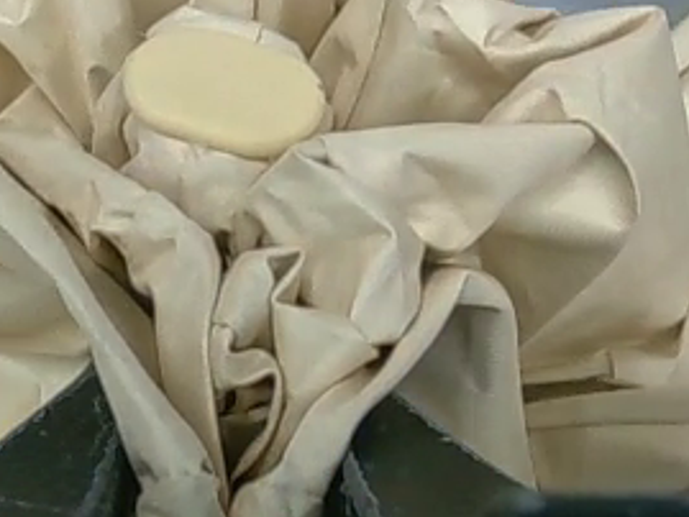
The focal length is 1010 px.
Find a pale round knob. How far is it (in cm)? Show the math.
Pixel: (216, 90)
Edges: (125, 63), (322, 119)
Apparent span = sqrt((322 - 125)^2 + (119 - 63)^2) = 205 px
Real span ≈ 2.4 cm
Distance = focal length * real span / apparent span = 1010 * 2.4 / 205 = 11.8 cm
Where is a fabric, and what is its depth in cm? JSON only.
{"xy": [621, 244], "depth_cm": 11.6}
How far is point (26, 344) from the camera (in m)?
0.127
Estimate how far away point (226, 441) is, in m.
0.097
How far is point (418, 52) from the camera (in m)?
0.120
